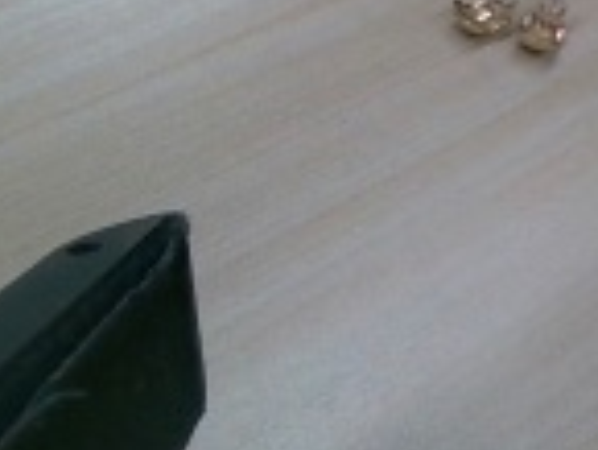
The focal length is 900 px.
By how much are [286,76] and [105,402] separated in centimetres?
11.3

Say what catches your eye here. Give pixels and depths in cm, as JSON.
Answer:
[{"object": "gold earrings", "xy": [542, 35], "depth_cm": 18.5}]

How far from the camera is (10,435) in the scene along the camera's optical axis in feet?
0.227

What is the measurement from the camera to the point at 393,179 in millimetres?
171

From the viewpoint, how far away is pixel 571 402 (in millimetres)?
145

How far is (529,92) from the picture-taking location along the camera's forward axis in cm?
18.2

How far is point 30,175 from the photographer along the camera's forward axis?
17.2 centimetres

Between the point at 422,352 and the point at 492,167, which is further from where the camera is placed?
the point at 492,167

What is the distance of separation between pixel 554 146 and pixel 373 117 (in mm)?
37

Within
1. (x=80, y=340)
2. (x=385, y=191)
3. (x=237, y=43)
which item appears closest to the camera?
(x=80, y=340)

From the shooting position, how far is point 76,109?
180 millimetres

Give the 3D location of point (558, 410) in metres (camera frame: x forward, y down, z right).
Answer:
(0.144, 0.031, 0.043)

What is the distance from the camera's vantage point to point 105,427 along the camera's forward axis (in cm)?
8.2

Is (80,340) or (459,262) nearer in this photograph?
(80,340)

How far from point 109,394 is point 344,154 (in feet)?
0.326

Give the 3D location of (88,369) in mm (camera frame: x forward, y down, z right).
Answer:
(79, 12, -16)

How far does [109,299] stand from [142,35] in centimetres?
11.7

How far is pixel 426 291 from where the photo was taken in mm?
158
